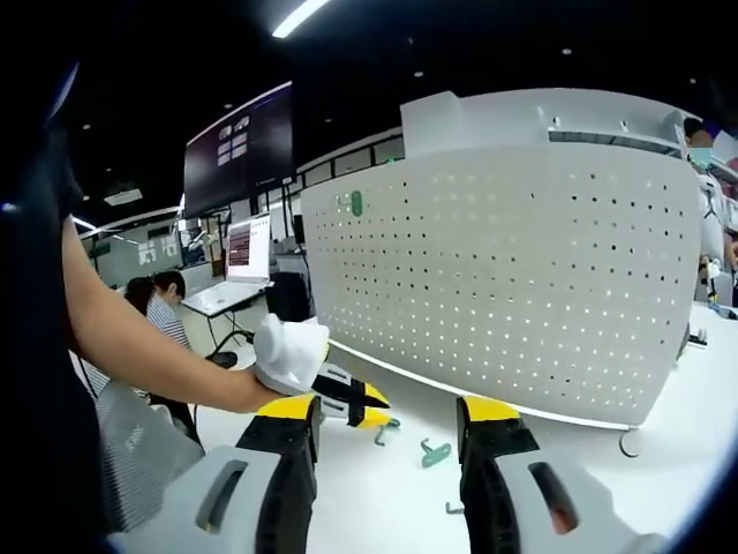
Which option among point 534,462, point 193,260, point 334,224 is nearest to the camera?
point 534,462

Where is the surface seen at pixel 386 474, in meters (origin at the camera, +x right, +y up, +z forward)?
(0.004, -0.234, 0.231)

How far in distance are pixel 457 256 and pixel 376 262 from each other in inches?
5.84

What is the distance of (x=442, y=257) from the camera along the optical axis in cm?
33.1

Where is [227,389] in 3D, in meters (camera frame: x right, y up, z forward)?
(-0.173, -0.117, 0.212)

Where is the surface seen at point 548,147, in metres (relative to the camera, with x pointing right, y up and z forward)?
(0.187, 0.155, 0.197)

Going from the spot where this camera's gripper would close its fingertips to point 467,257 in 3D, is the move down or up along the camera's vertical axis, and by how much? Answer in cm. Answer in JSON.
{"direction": "up", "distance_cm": 8.9}

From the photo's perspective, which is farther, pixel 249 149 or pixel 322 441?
pixel 249 149

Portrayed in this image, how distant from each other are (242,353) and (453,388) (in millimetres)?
512

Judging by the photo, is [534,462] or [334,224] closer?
[534,462]

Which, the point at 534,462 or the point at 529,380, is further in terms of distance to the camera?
the point at 529,380

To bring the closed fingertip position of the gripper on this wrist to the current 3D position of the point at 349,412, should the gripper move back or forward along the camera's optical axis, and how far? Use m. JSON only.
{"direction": "forward", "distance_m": 0.133}

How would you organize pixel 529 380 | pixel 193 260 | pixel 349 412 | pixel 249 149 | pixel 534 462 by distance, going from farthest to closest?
pixel 193 260, pixel 249 149, pixel 529 380, pixel 349 412, pixel 534 462

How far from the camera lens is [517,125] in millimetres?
1964

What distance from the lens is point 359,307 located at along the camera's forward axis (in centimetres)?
47.8

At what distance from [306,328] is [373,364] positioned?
276mm

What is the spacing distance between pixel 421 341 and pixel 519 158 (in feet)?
1.016

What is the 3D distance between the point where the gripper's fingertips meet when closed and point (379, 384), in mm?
318

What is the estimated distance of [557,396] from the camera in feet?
0.832

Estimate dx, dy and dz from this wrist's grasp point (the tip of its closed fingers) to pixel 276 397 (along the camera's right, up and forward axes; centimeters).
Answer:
(-12.9, -7.0, 10.2)

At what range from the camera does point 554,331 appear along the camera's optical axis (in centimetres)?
24.7

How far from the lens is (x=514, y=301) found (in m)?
0.277

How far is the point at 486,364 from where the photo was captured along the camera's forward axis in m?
0.325

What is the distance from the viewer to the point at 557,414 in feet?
0.837

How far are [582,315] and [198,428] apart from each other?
0.598 metres

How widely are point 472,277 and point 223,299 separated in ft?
2.418

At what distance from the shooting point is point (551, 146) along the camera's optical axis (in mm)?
193
